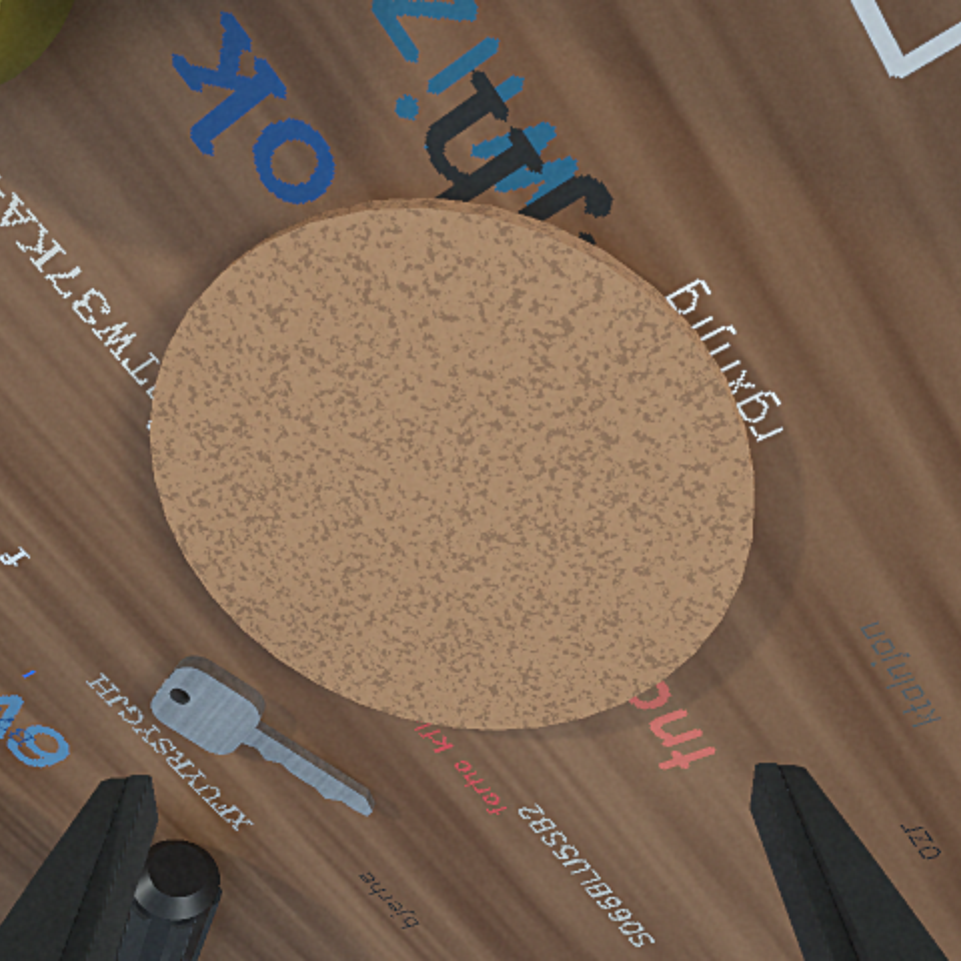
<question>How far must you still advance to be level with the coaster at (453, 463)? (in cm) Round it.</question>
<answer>6 cm or so.</answer>
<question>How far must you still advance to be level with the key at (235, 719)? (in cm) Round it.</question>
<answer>7 cm or so.</answer>
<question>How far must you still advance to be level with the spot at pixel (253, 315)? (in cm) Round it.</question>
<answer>6 cm or so.</answer>
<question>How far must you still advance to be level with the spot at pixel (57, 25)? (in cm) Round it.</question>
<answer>6 cm or so.</answer>
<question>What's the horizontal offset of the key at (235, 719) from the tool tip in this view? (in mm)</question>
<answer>I'd say 40 mm left.</answer>
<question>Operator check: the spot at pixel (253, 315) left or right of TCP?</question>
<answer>Left!</answer>
